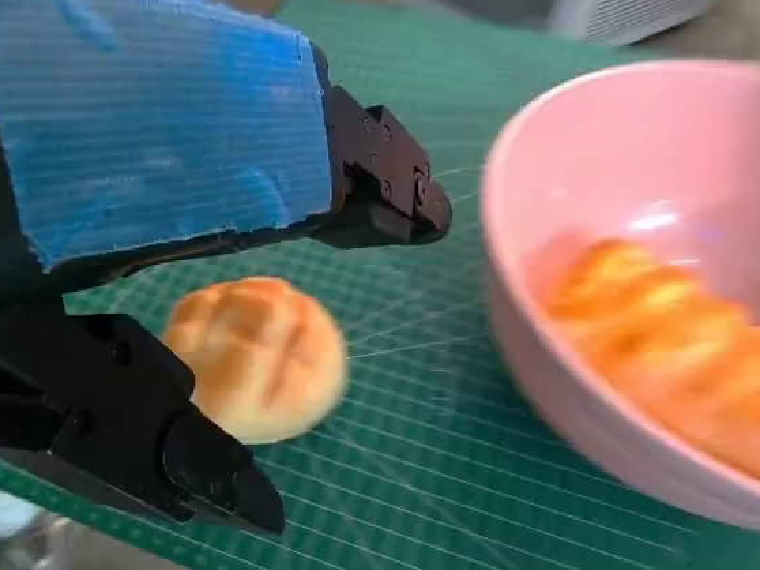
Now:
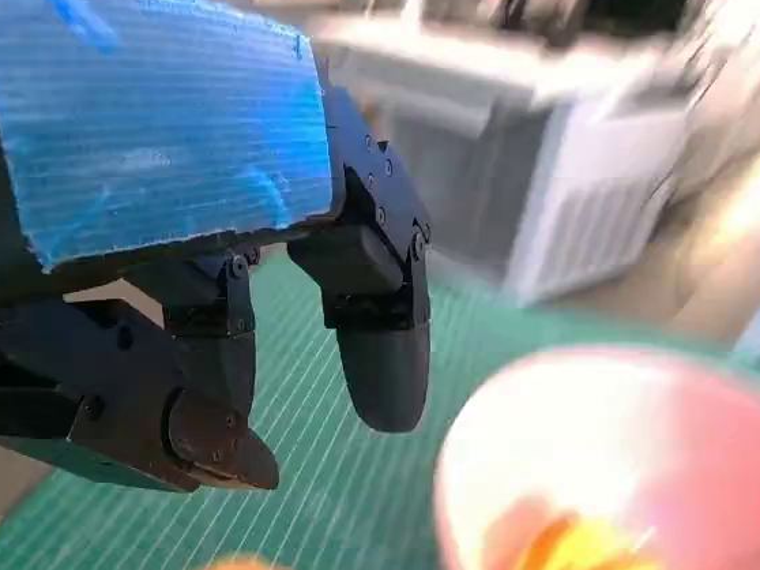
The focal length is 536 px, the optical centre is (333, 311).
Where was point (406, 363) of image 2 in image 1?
moved
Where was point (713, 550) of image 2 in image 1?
[753, 270]
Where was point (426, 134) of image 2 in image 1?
out of view
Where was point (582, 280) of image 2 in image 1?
[633, 35]
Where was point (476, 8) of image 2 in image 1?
out of view
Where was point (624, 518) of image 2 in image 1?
[665, 247]
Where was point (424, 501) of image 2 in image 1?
[460, 242]
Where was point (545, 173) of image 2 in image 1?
out of view
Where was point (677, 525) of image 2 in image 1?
[721, 250]
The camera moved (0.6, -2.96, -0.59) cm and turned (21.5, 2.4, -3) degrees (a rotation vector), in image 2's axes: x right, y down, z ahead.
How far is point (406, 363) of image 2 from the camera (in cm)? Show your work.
Match in image 1: it moved, so can't triangulate
Depth by eye ≈ 12.6 cm
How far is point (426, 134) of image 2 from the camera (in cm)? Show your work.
Match in image 1: out of view, so can't triangulate
Depth by eye ≈ 144.4 cm
